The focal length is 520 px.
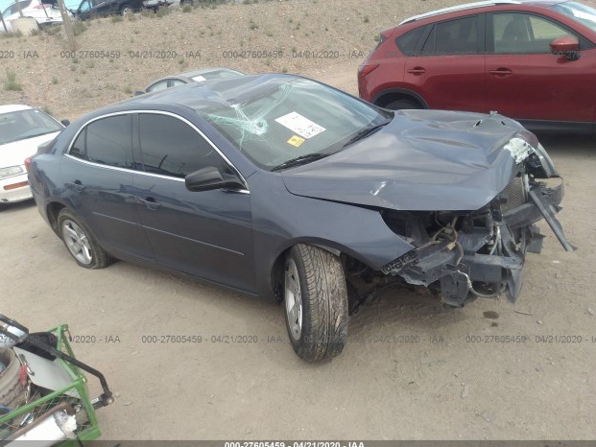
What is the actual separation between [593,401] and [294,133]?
2.48 meters

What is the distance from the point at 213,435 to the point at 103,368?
120 cm

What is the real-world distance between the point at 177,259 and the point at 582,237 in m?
3.37

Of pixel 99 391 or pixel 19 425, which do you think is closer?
pixel 19 425

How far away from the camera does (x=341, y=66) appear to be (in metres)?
19.1

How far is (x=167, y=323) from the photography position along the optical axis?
13.5 feet

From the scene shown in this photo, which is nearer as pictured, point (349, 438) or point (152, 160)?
point (349, 438)

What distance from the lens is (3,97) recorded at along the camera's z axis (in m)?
17.1

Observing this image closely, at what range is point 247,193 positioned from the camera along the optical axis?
3.44m

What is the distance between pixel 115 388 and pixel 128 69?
1767 cm

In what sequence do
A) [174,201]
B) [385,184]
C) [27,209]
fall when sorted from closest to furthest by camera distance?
1. [385,184]
2. [174,201]
3. [27,209]

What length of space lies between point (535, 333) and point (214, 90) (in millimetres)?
3024

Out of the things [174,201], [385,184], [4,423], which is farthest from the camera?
[174,201]

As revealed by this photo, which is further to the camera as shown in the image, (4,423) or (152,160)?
(152,160)

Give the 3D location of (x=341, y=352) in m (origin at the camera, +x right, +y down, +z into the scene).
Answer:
(0.28, 0.83, 3.37)

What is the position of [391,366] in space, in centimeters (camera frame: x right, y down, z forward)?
(58, 90, 329)

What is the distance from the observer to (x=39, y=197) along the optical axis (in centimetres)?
538

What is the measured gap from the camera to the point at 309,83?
4654mm

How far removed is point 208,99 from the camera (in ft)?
13.5

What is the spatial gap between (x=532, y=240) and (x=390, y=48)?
417cm

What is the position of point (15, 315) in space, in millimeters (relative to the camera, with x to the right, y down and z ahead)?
(-2512, 816, 4651)

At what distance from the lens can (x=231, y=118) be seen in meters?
3.83

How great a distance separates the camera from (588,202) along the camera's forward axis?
5.05m
